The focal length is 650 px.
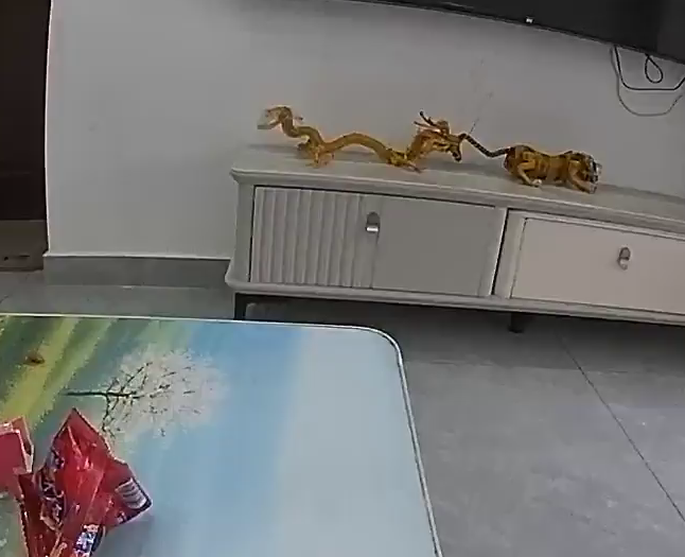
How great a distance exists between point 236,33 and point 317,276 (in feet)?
2.23

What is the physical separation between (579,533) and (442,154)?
1048 millimetres

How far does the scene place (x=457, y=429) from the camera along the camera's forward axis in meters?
1.27

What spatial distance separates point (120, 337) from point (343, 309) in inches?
47.11

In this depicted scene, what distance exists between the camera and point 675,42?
1.57 m

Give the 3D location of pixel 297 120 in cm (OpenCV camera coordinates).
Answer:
(-11.7, -38.6, 156.6)

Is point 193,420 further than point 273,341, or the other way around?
point 273,341

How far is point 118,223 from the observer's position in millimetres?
1793

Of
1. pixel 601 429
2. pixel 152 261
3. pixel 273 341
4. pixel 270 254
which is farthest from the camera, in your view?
pixel 152 261

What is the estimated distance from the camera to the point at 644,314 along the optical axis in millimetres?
1609

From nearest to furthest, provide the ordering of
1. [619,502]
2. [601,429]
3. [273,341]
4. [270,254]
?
[273,341] → [619,502] → [601,429] → [270,254]

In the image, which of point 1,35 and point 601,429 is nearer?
point 601,429

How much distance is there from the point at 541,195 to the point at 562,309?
307 millimetres

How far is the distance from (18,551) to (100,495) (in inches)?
2.82

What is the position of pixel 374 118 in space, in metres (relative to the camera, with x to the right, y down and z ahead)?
(0.075, -0.424, 1.694)

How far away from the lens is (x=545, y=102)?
5.529 feet

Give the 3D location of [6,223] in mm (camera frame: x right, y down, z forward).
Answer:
(-1332, -258, 2338)

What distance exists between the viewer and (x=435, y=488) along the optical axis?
109.0 centimetres

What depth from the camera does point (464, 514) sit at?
40.39 inches

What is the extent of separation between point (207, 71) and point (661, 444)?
1434mm

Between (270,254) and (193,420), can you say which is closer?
(193,420)

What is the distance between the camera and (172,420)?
43.1cm

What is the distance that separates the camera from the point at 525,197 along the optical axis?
4.887ft
